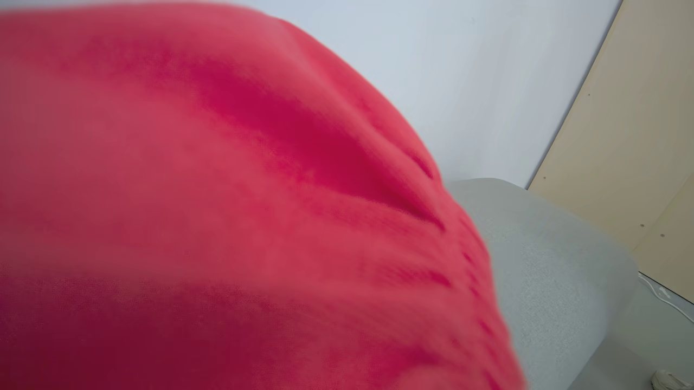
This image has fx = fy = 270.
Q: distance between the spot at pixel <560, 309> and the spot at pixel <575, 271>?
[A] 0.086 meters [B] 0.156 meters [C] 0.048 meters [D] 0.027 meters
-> B
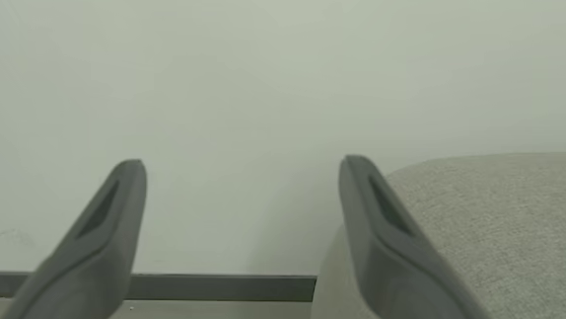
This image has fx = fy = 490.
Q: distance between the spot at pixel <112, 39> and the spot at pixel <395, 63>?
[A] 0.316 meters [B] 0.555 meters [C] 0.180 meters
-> A
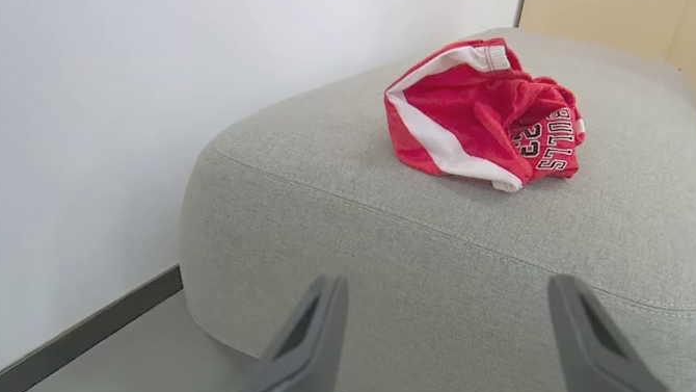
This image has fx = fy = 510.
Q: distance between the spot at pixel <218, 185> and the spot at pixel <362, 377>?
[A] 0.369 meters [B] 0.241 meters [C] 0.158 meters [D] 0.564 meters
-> B
